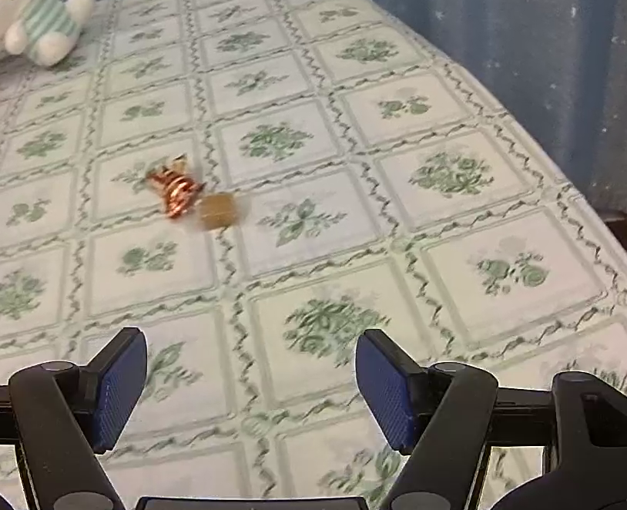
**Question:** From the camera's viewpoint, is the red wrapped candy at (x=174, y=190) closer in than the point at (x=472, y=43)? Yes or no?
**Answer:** yes

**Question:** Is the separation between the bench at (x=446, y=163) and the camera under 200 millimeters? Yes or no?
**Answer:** no

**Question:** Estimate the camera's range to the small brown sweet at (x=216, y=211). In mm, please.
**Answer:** Roughly 365 millimeters from the viewpoint.

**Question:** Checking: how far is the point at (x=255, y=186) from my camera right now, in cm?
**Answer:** The depth is 39.1 centimeters.

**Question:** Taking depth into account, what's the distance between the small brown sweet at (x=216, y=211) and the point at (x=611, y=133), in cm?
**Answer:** They're about 103.0 centimeters apart.

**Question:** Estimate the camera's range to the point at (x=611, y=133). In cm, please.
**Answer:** Its depth is about 108.9 centimeters.

